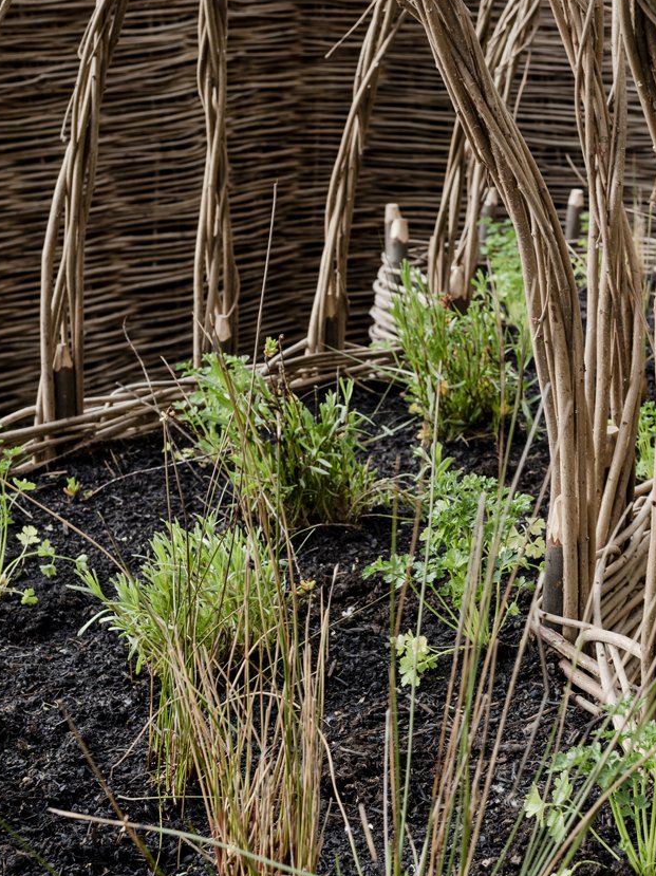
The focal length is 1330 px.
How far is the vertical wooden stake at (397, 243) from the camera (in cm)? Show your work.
Endpoints: (400, 217), (394, 270)
Actual size: about 12.8 cm
Apparent size = sqrt((400 - 394)^2 + (270 - 217)^2) = 53 px
Depth = focal length * actual size / apparent size = 1330 * 12.8 / 53 = 321.2 cm
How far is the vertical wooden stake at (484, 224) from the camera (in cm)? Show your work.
Endpoints: (491, 186), (481, 254)
Actual size: about 20.5 cm
Apparent size = sqrt((491 - 481)^2 + (254 - 186)^2) = 69 px
Depth = focal length * actual size / apparent size = 1330 * 20.5 / 69 = 395.1 cm
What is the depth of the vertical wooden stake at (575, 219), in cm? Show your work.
Endpoints: (578, 188), (570, 244)
Actual size: about 15.6 cm
Apparent size = sqrt((578 - 570)^2 + (244 - 188)^2) = 57 px
Depth = focal length * actual size / apparent size = 1330 * 15.6 / 57 = 364.0 cm
